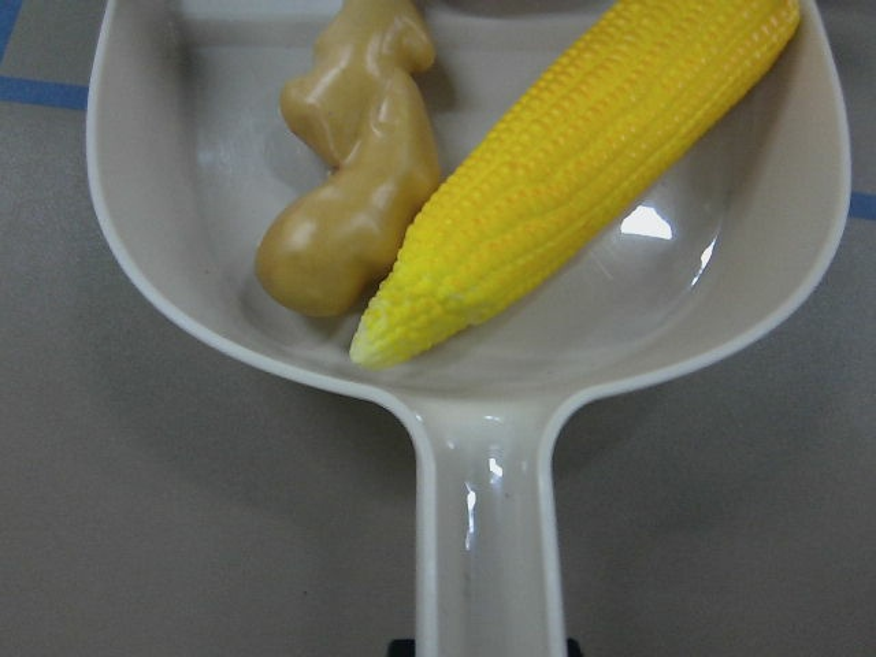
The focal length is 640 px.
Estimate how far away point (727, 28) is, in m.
0.196
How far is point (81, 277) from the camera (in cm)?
21.7
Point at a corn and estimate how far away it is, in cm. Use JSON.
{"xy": [652, 75], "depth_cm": 19.4}
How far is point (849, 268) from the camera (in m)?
0.225
